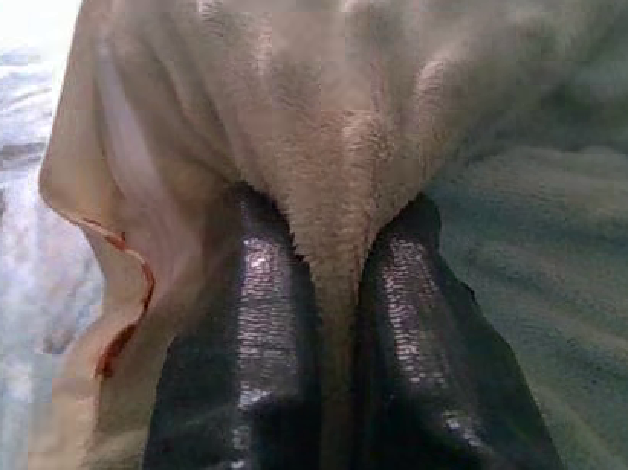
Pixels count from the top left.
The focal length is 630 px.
In camera coordinates, the spot at (254, 118) has a depth of 8.2 centimeters.
The spot at (414, 292) lies at a distance from the spot at (254, 118) of about 3.2 centimeters.
Of the spot at (414, 292) and the spot at (174, 199), the one farther from the camera is the spot at (174, 199).
The estimated depth of the spot at (205, 52) from the camera is 9.5 centimeters.
Comparing the spot at (518, 157) and the spot at (439, 310), the smaller distance from the camera belongs to the spot at (439, 310).
The depth of the spot at (477, 14) is 9.8 centimeters.
The distance of the spot at (518, 157) from the spot at (439, 310) is about 5.0 centimeters.
